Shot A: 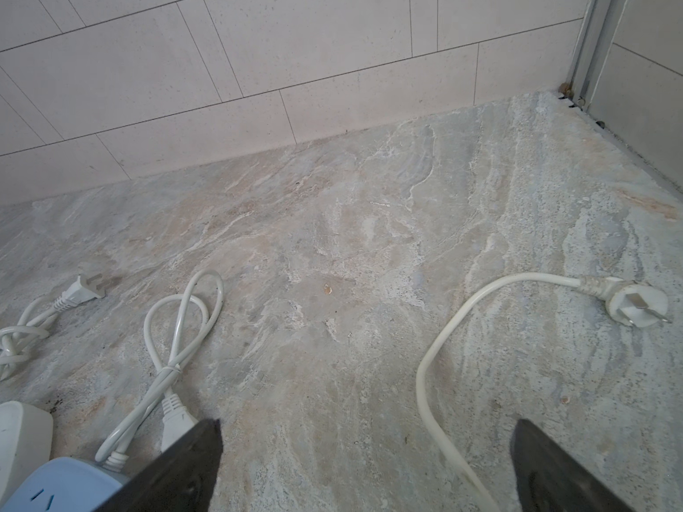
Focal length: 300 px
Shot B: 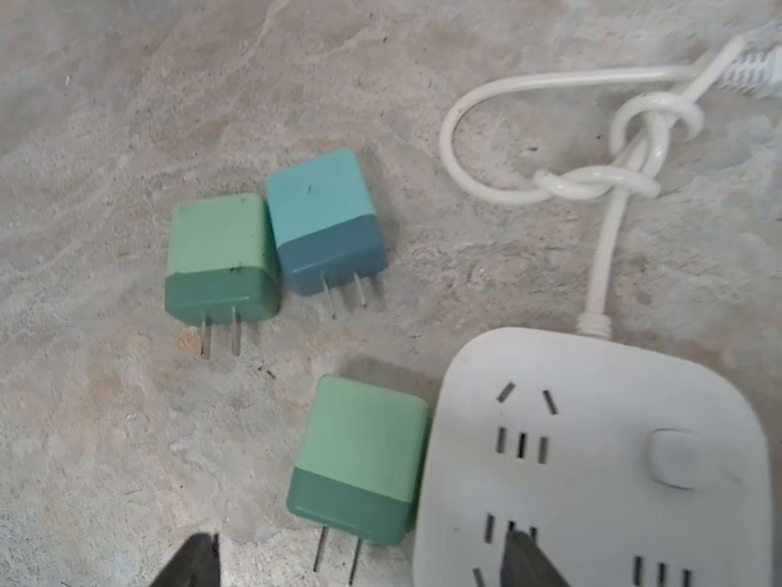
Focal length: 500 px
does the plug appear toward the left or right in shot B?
left
